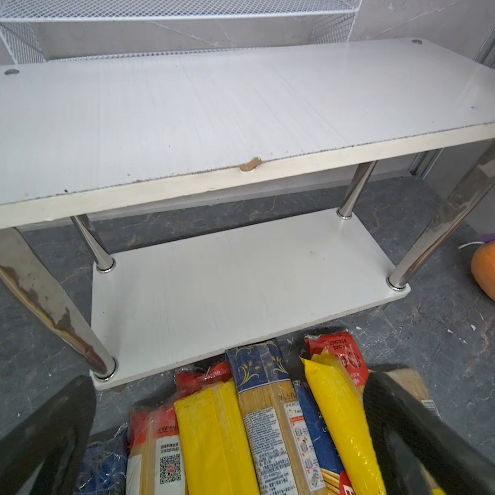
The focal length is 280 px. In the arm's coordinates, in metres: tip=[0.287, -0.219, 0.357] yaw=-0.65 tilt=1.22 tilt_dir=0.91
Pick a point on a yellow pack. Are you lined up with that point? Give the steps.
Yellow pack: at (218, 461)
Spot straight below the gripper: (218, 479)
Error right in the picture ≈ -0.001 m
Error up in the picture ≈ 0.014 m
Picture right, in the arm's axes = (cos(yaw), sin(yaw)) = (cos(-0.65), sin(-0.65)) = (0.796, -0.605)
Picture up, in the arm's axes = (-sin(yaw), cos(yaw)) = (0.605, 0.796)
Move = error right × picture right + error up × picture up = -0.001 × (0.796, -0.605) + 0.014 × (0.605, 0.796) = (0.008, 0.012) m
Goal = tip + move = (0.287, -0.219) + (0.008, 0.012) = (0.295, -0.207) m
Length of the move = √(0.008² + 0.012²) = 0.014 m
Lined up (within 0.02 m)? 0.014 < 0.02, so yes
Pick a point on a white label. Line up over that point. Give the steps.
White label: at (268, 446)
Spot straight below the gripper: (218, 479)
Error right in the picture ≈ 0.055 m
Error up in the picture ≈ 0.025 m
Picture right, in the arm's axes = (cos(yaw), sin(yaw)) = (cos(-0.65), sin(-0.65)) = (0.796, -0.605)
Picture up, in the arm's axes = (-sin(yaw), cos(yaw)) = (0.605, 0.796)
Move = error right × picture right + error up × picture up = 0.055 × (0.796, -0.605) + 0.025 × (0.605, 0.796) = (0.059, -0.013) m
Goal = tip + move = (0.287, -0.219) + (0.059, -0.013) = (0.346, -0.232) m
Length of the move = √(0.059² + (-0.013)²) = 0.060 m
Lined up already (within 0.02 m)? 0.060 ≥ 0.02, so no
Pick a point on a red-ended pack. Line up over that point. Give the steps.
Red-ended pack: at (339, 342)
Spot straight below the gripper: (218, 479)
Error right in the picture ≈ 0.183 m
Error up in the picture ≈ 0.151 m
Picture right, in the arm's axes = (cos(yaw), sin(yaw)) = (cos(-0.65), sin(-0.65)) = (0.796, -0.605)
Picture up, in the arm's axes = (-sin(yaw), cos(yaw)) = (0.605, 0.796)
Move = error right × picture right + error up × picture up = 0.183 × (0.796, -0.605) + 0.151 × (0.605, 0.796) = (0.237, 0.009) m
Goal = tip + move = (0.287, -0.219) + (0.237, 0.009) = (0.524, -0.210) m
Length of the move = √(0.237² + 0.009²) = 0.237 m
Lined up already (within 0.02 m)? 0.237 ≥ 0.02, so no
